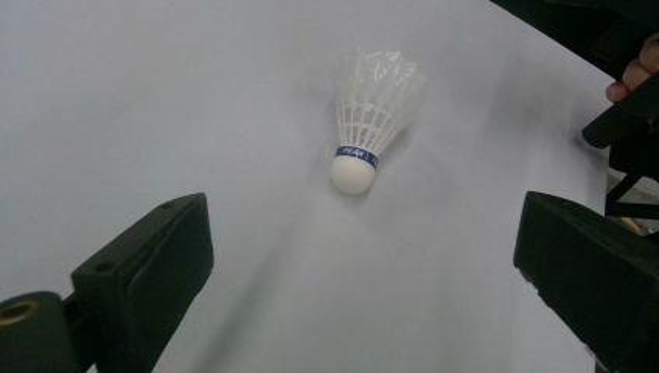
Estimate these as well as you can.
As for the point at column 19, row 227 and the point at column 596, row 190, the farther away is the point at column 596, row 190.
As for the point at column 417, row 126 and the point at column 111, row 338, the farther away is the point at column 417, row 126.
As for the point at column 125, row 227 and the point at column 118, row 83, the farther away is the point at column 118, row 83.
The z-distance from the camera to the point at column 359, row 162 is 186 millimeters.
